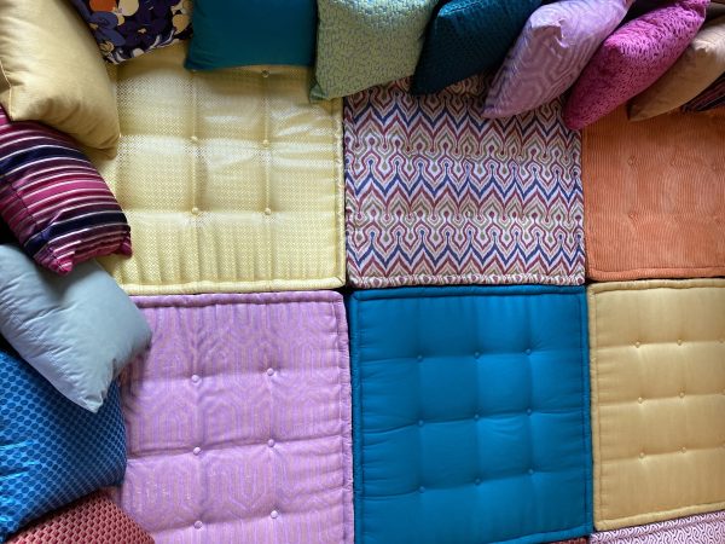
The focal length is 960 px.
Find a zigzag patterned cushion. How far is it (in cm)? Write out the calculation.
Pixel: (458, 191)
Edges: (347, 165), (581, 218)
Apparent size = √((581 - 347)² + (218 - 165)²) = 240 px
Physical size ≈ 99.5 cm
Depth = focal length × physical size / apparent size = 960 × 99.5 / 240 = 398.0 cm
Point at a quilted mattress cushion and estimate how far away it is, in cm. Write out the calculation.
Pixel: (225, 178)
Edges: (121, 64), (326, 287)
Apparent size = √((326 - 121)² + (287 - 64)²) = 303 px
Physical size ≈ 115.7 cm
Depth = focal length × physical size / apparent size = 960 × 115.7 / 303 = 366.6 cm
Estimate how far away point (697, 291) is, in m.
4.431
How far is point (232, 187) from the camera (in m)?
3.670
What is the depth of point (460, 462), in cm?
396.7
